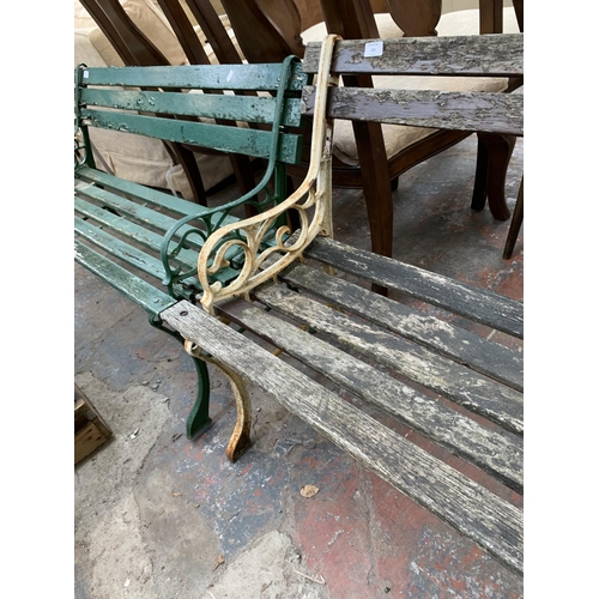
the depth at the bench foot near [240, 400]? Use m. Reply in plain English.
From where the picture was taken, the bench foot near [240, 400] is about 1.68 meters away.
In the actual world, the weathered grey wood slat near [362, 437] is how far from the bench foot near [240, 400]? Use m. Reply in plain English.
Measured point to point, the weathered grey wood slat near [362, 437] and the bench foot near [240, 400] are 0.58 meters apart.
Work out how far the point at [509, 469] is from the point at [309, 225]. Use m. Reply in plain English.
The 3D distance between the point at [509, 469] and the point at [309, 225] comes to 0.85 meters.
i need the depth for the weathered grey wood slat near [362, 437]
Use m. Reply in plain English.
The weathered grey wood slat near [362, 437] appears at a camera distance of 1.17 meters.
From the camera, how far is the point at [403, 404]? Use m. Reply in plain English.
Relative to the camera, the point at [403, 404] sits at a depth of 1.23 meters.
